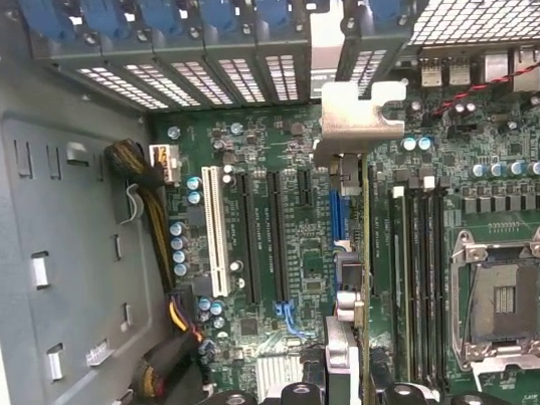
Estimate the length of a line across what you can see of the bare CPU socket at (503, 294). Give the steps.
Actual size: about 8.2 cm
Opposite edges: (501, 241), (507, 356)
Size in pixels = sqrt((507 - 501)^2 + (356 - 241)^2) = 115 px
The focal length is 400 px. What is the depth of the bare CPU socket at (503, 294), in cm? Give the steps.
Depth = focal length * actual size / size in pixels = 400 * 8.2 / 115 = 28.5 cm
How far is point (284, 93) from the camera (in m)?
0.235
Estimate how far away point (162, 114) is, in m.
0.260
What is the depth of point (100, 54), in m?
0.153
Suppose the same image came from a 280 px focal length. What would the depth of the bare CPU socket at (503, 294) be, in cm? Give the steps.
Depth = focal length * actual size / size in pixels = 280 * 8.2 / 115 = 20.0 cm
